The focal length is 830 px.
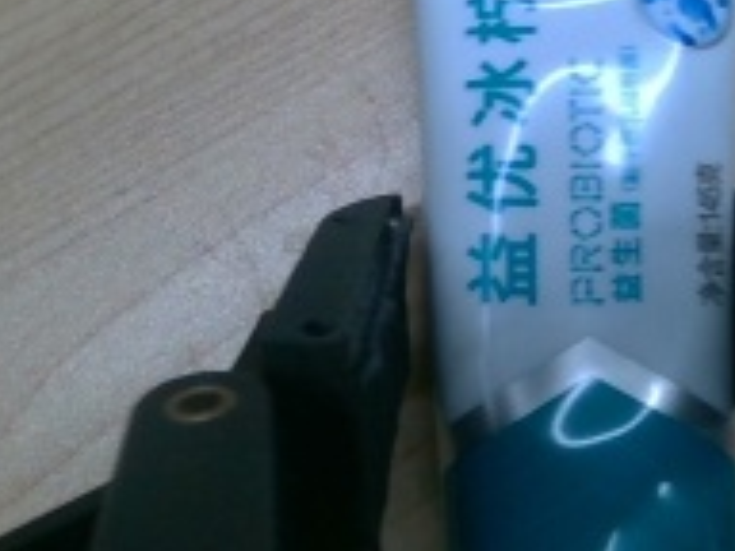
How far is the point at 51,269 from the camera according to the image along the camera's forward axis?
12.4 centimetres

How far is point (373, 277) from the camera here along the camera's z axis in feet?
0.266

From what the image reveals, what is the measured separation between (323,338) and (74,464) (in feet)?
0.219

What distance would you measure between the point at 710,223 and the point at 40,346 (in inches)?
3.62

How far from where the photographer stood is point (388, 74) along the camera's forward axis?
0.378 feet

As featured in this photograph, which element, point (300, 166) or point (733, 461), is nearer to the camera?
point (733, 461)

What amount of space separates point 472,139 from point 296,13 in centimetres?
4.5

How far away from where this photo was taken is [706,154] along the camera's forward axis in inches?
3.22

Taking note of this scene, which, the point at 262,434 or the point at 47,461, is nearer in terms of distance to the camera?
the point at 262,434

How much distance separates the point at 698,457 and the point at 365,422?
0.110 feet

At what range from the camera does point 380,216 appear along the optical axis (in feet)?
0.300

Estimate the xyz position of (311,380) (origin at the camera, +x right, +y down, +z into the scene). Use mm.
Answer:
(-4, 9, 71)

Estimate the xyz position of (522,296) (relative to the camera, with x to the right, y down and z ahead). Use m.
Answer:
(0.016, 0.002, 0.084)

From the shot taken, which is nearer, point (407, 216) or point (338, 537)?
point (338, 537)

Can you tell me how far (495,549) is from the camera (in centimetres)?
8.3

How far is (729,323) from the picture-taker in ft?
0.274

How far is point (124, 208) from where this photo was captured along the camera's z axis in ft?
0.400

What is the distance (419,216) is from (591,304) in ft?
0.117

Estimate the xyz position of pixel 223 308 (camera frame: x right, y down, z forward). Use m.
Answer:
(-0.019, 0.004, 0.119)

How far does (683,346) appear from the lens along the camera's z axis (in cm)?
8.2
